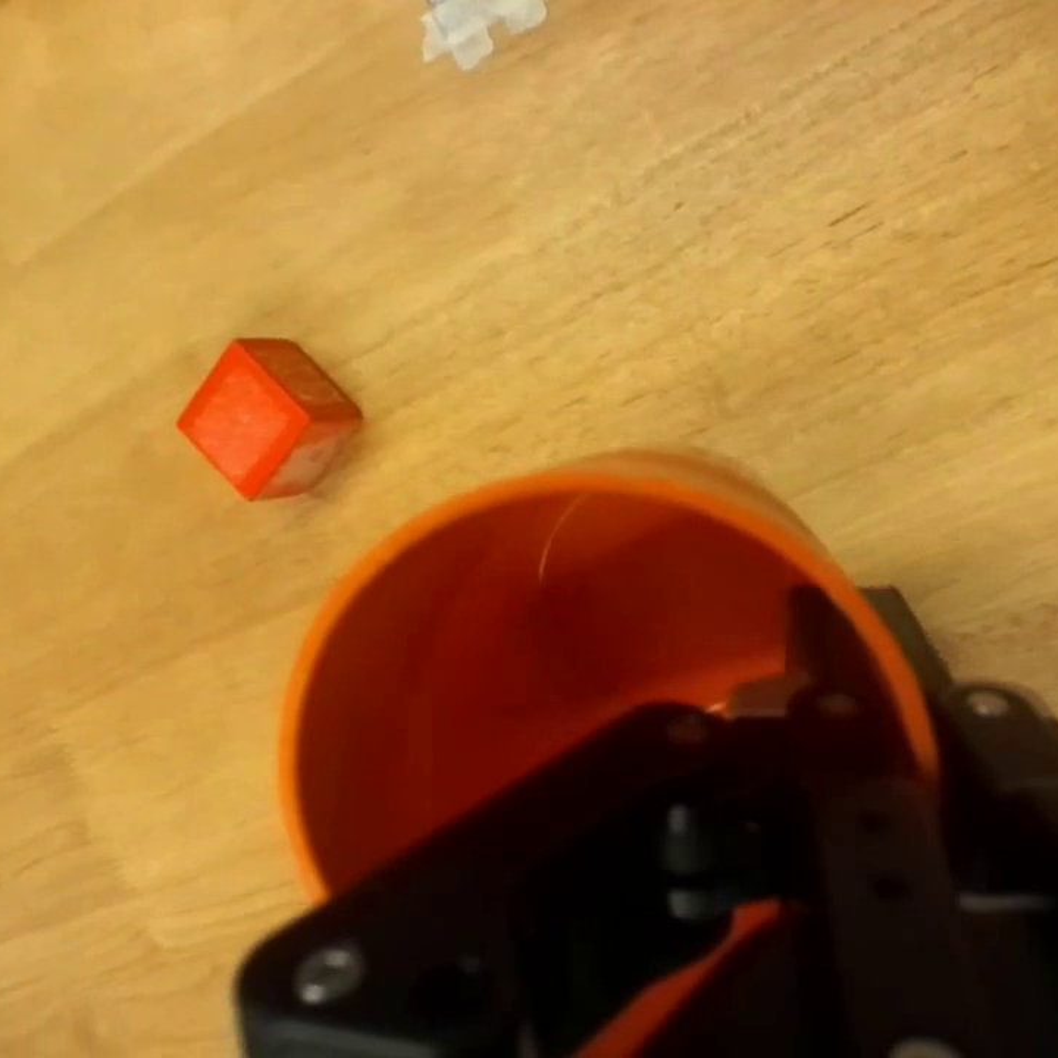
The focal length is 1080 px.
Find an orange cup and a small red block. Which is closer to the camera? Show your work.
Orange cup: at (526, 634), depth ≈ 19.7 cm
Small red block: at (254, 419), depth ≈ 32.7 cm
Comparison: 19.7 < 32.7
Closer to the camera: orange cup
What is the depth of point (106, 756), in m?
0.406
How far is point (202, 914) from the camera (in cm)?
40.3
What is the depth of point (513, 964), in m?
0.088
